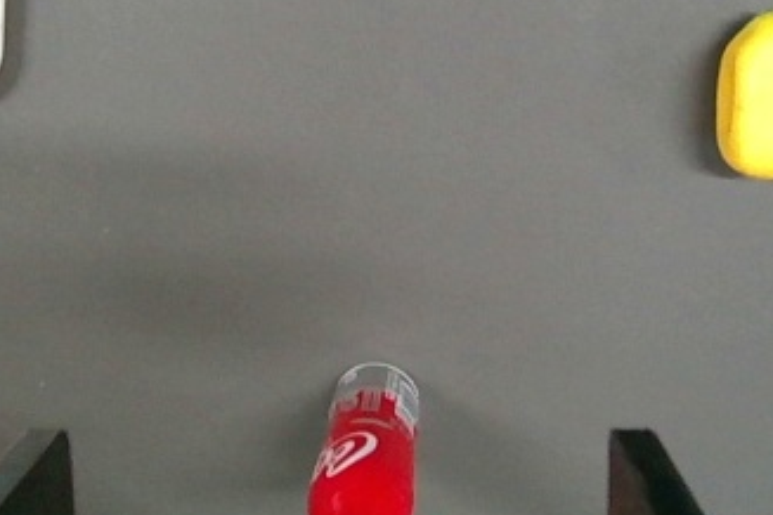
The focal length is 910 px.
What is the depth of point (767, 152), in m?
0.462
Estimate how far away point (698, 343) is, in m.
0.534
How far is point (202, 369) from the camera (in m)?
0.558
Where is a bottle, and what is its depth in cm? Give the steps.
Pixel: (362, 476)
Edges: (308, 501), (411, 507)
Apparent size = sqrt((411 - 308)^2 + (507 - 501)^2) = 103 px
True size ≈ 5.0 cm
Distance = focal length * true size / apparent size = 910 * 5.0 / 103 = 44.2 cm
